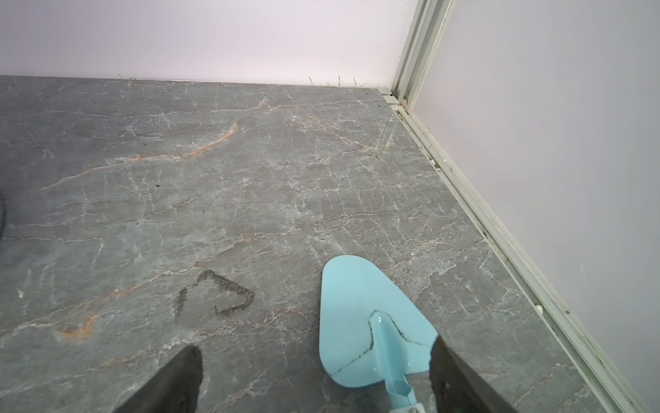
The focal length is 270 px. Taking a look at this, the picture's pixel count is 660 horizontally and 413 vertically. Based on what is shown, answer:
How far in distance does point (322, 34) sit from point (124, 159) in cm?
31.0

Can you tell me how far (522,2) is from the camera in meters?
0.289

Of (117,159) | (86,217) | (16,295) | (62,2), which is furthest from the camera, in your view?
(62,2)

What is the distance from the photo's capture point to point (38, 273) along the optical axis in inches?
6.46

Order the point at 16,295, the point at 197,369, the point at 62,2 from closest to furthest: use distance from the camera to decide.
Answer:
the point at 197,369 → the point at 16,295 → the point at 62,2

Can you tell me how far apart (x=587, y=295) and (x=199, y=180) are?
36.6 centimetres

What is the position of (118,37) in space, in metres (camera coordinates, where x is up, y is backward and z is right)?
(0.200, -0.325, -0.268)

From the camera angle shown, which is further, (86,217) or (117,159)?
(117,159)

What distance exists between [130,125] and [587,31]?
17.23 inches

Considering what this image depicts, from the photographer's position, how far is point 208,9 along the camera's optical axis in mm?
339

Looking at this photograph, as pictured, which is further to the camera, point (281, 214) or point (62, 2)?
point (62, 2)

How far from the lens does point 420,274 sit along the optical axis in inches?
8.49

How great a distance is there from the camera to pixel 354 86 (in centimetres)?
46.6

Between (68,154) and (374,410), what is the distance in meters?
0.318

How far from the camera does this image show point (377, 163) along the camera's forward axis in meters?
0.301

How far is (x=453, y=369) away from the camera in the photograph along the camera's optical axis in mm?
79

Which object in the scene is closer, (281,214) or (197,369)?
(197,369)

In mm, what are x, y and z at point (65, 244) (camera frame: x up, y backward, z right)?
(-25, -180, -188)

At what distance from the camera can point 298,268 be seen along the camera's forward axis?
7.88 inches

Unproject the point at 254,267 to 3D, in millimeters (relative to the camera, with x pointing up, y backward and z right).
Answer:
(-42, -194, -56)

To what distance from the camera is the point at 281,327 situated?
0.561 feet

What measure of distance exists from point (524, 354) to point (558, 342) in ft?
0.106

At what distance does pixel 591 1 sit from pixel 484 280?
9.29 inches
